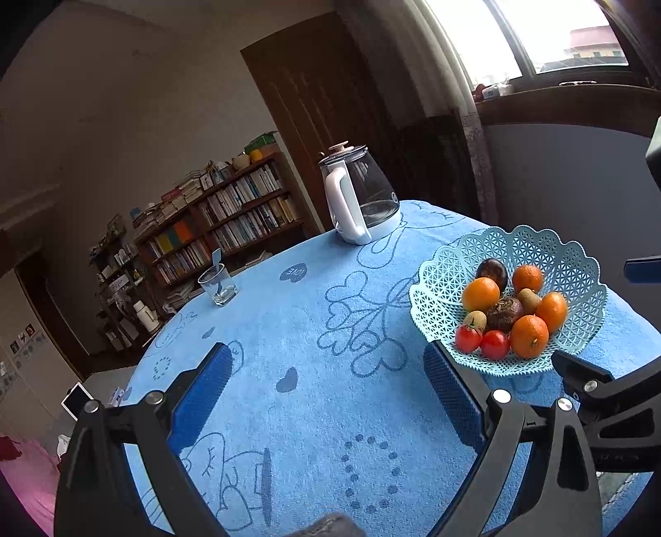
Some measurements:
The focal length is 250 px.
Input: What distance separates the point at (145, 222) from the camera? [metres] No need to be exact.
Output: 1.8 m.
Input: the point at (150, 210) further from lens than the point at (389, 250)
Output: Yes.
Input: How far away from the viewer does the point at (149, 258) sit? [metres] No need to be exact.
Output: 2.0 m.
